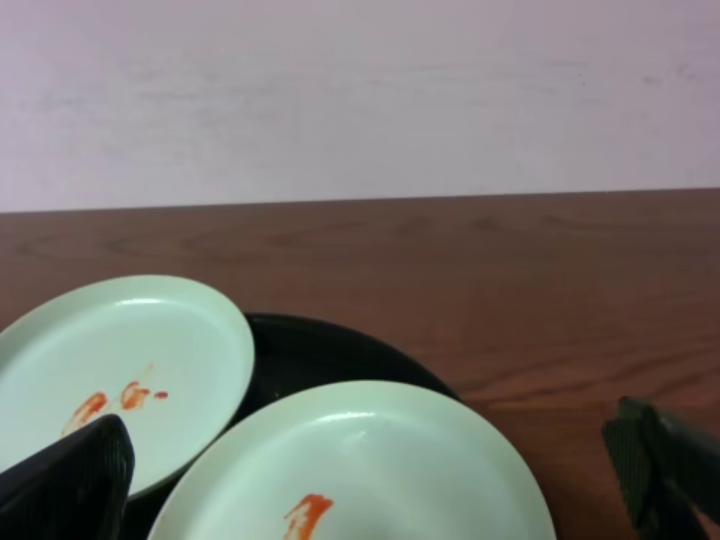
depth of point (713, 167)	0.56 metres
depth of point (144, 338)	0.35 metres
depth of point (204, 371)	0.33 metres
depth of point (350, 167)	0.58 metres
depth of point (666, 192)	0.58 metres
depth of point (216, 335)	0.35 metres
